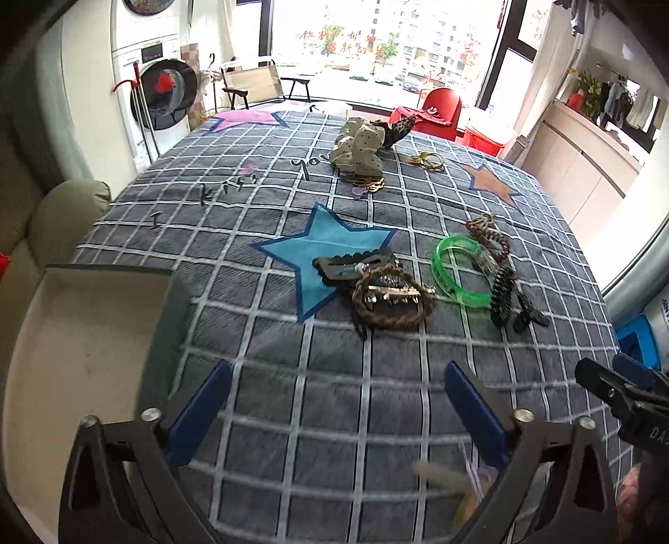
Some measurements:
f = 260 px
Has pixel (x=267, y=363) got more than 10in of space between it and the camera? No.
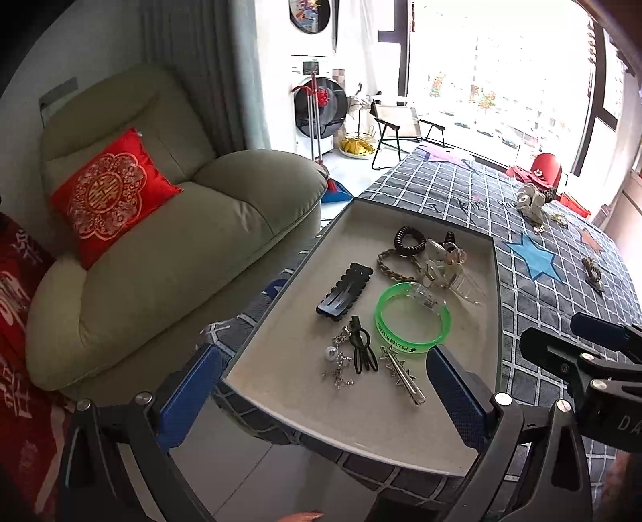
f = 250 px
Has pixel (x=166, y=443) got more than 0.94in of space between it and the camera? Yes.
